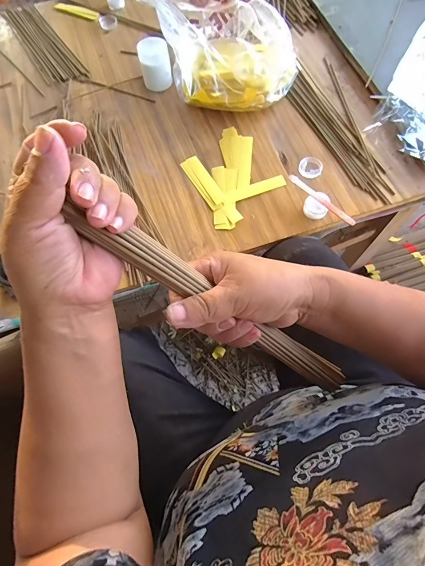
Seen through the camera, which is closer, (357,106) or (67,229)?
(67,229)

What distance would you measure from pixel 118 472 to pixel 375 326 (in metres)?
0.234

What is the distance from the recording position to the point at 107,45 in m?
0.651

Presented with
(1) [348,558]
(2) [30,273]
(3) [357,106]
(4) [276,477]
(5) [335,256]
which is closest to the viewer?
(1) [348,558]

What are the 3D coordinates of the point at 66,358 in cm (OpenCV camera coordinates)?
(-9.6, 5.0, 20.3)

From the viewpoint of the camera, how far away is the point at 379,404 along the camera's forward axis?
0.238 meters

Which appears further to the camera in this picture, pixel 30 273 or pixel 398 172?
pixel 398 172

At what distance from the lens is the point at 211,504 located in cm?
20.3

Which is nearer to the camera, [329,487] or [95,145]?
[329,487]

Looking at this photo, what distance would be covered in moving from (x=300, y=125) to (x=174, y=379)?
1.582 feet

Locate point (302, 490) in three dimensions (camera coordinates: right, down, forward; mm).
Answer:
(54, 123, 183)

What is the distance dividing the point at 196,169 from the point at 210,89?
150 millimetres

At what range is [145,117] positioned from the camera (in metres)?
0.572

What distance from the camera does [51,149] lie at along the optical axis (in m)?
0.154

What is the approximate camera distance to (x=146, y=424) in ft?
1.189

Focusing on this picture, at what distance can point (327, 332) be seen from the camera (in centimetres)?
27.0

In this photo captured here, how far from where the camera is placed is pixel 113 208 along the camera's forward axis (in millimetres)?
185

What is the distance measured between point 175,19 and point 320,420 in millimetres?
632

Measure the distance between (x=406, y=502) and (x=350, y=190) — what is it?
447 mm

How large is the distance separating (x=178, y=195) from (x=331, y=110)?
325mm

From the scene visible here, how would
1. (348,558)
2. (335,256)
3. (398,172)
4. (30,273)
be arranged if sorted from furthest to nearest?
(398,172) > (335,256) > (30,273) > (348,558)

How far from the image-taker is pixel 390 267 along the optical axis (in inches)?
32.62

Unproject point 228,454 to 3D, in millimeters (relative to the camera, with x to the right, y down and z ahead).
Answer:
(13, 134, 240)
